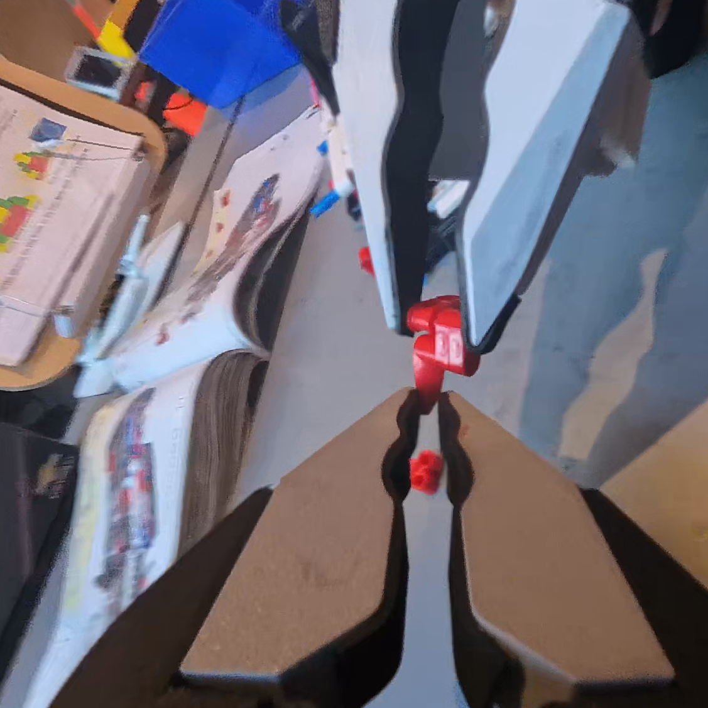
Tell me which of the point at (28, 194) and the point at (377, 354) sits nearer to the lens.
point at (377, 354)
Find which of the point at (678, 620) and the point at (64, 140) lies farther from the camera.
point at (64, 140)
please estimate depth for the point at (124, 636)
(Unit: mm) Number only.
69
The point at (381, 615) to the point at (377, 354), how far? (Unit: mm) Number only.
189
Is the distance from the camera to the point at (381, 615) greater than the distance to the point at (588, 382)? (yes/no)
No
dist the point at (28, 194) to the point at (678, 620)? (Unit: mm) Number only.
653
